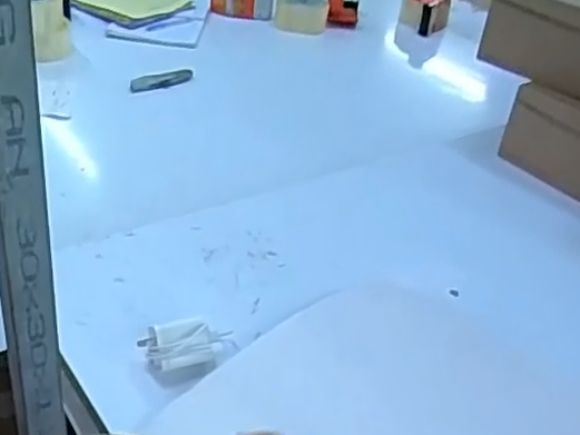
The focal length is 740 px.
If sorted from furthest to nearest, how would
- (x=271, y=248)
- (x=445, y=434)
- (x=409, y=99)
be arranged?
(x=409, y=99), (x=271, y=248), (x=445, y=434)

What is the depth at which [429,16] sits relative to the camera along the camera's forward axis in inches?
70.16

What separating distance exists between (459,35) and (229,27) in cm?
69.9

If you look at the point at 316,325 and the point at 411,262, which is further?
the point at 411,262

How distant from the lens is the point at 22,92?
387mm

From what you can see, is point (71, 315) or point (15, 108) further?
point (71, 315)

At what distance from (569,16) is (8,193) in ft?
3.166

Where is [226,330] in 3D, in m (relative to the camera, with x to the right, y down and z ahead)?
(-0.071, 0.126, 0.816)

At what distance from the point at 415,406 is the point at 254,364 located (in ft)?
0.548

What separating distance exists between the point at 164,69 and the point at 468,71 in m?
0.925

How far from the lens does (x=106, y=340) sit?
2.559ft

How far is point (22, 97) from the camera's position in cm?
38.7

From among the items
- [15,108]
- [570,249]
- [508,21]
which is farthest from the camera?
[508,21]

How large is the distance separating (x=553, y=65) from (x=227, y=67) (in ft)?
2.069

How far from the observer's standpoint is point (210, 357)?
76.1cm

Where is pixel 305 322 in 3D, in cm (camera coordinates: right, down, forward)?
(1.7, 11.9, 84.6)

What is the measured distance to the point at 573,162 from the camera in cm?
112.9

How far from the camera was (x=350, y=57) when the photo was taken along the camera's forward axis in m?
1.692

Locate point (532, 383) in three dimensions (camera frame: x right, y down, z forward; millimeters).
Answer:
(256, 176, 811)

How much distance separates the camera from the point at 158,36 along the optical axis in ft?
5.167

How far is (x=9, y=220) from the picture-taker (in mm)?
421

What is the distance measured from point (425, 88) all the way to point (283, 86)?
11.33 inches

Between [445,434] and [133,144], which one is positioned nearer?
[445,434]
